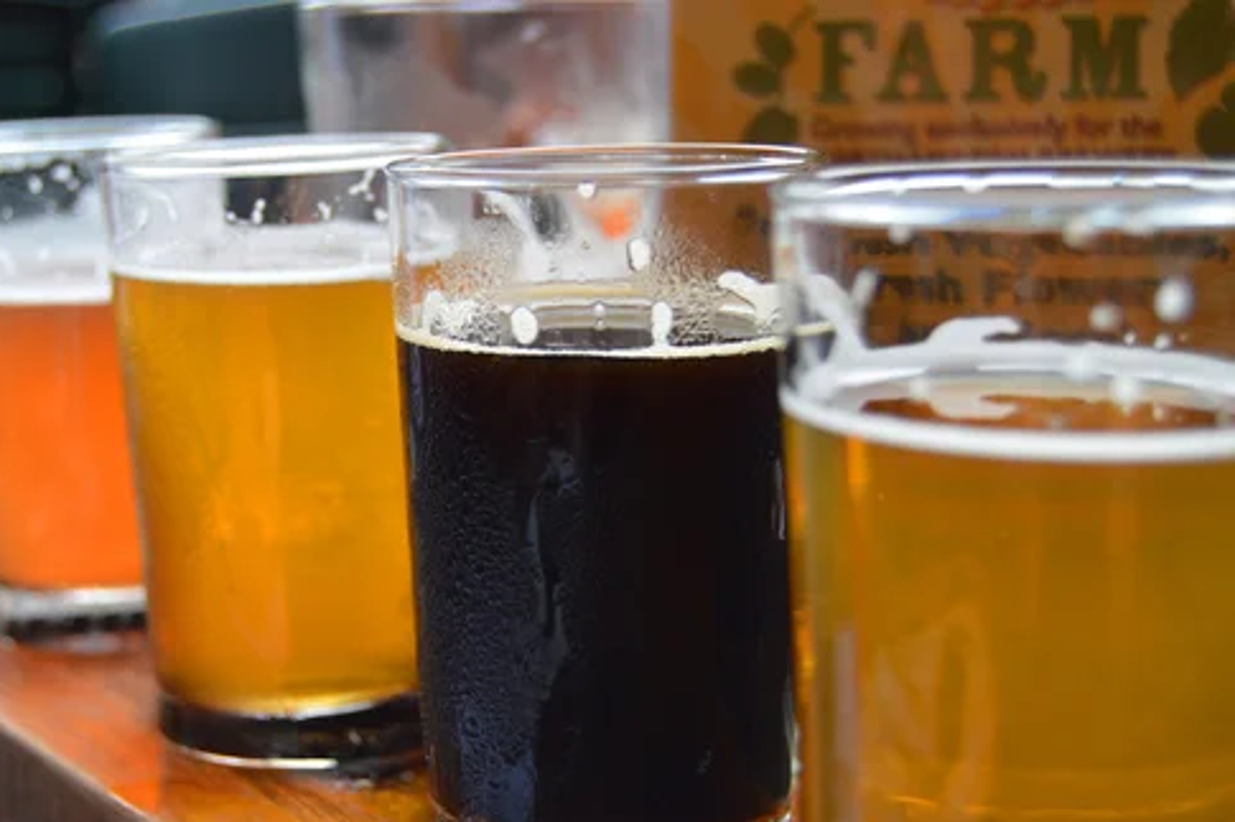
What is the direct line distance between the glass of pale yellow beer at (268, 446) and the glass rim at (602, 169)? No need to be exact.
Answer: 9 cm.
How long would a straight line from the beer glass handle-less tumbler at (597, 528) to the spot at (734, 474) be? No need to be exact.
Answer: 2 cm.
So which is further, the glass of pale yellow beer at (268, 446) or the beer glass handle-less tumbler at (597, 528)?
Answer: The glass of pale yellow beer.
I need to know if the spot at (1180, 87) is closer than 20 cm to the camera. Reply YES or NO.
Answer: NO.
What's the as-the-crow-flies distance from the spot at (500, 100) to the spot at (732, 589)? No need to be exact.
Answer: 18 cm.
